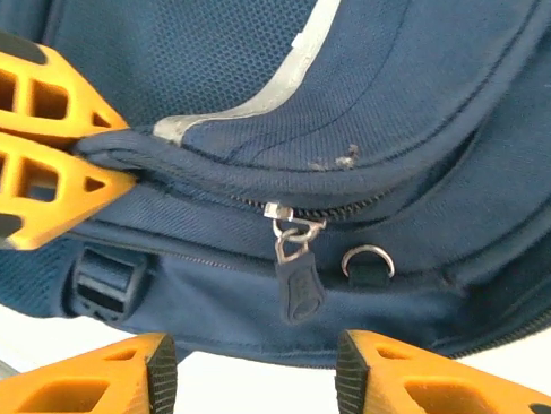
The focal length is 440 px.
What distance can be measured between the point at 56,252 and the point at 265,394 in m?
0.125

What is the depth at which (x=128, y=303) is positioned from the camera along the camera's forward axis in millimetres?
175

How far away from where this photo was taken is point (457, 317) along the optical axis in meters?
0.147

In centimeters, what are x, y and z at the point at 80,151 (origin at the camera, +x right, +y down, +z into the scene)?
(-5.0, -1.4, 11.1)

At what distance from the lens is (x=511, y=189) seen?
125 mm

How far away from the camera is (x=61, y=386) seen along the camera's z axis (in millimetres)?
71

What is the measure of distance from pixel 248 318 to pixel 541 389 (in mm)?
135

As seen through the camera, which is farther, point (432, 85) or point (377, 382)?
point (432, 85)

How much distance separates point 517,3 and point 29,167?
5.07 inches

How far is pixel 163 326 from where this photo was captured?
0.602 feet

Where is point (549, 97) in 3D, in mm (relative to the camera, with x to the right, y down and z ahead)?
(74, -30, 121)

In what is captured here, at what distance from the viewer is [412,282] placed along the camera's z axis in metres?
0.139

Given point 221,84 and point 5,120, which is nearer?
point 5,120

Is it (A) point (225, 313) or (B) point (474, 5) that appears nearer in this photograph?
(B) point (474, 5)

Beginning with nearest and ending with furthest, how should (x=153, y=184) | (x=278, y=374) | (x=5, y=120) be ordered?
1. (x=5, y=120)
2. (x=153, y=184)
3. (x=278, y=374)

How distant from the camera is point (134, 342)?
85 millimetres

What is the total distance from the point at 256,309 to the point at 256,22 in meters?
0.102

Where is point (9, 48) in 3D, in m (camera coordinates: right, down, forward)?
(-0.064, -0.038, 0.102)

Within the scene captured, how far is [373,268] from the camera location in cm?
13.9

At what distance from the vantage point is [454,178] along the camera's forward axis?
127 mm

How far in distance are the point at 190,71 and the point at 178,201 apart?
46 mm

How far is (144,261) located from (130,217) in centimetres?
4.0

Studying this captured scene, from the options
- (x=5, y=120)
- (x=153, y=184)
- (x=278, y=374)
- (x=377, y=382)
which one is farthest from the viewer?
(x=278, y=374)
